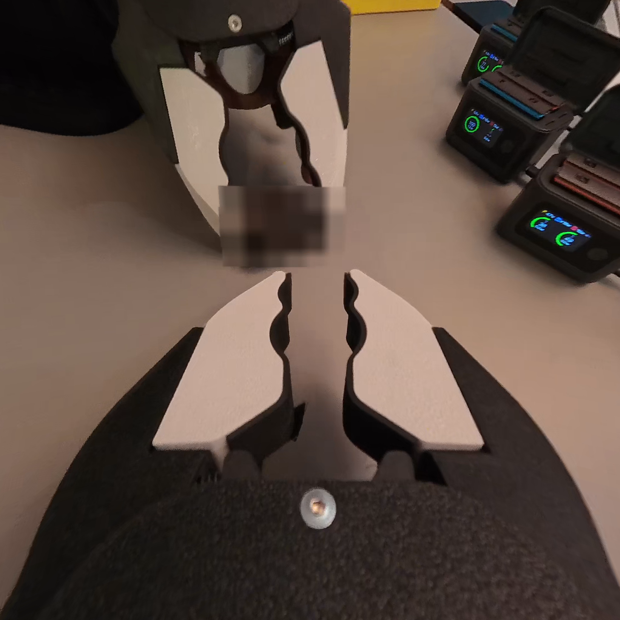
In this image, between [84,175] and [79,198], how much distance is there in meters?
0.023

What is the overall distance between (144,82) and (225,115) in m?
0.037

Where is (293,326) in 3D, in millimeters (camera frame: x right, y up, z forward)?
(-9, -9, 183)

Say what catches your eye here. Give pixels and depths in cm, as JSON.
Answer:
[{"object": "dark sleeve", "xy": [34, 30], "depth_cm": 21.3}]

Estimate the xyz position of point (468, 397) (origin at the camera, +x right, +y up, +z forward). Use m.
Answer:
(0.038, -0.020, 0.072)

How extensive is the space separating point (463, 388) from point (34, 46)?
357 mm

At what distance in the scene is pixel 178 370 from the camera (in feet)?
0.267

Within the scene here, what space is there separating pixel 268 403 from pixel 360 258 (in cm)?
15.3

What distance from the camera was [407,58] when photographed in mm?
332

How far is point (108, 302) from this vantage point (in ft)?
0.600

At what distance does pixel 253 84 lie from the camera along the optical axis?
16.9 centimetres

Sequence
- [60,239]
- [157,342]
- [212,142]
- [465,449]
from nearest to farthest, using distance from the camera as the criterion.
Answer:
[465,449] → [212,142] → [157,342] → [60,239]

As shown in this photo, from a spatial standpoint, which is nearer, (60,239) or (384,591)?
(384,591)

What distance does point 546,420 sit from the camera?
168 mm

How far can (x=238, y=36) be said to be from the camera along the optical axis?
0.133 m

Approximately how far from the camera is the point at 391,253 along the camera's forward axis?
21.1 centimetres

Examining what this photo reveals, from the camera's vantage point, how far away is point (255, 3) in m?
0.127

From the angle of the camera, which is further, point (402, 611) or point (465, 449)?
point (465, 449)
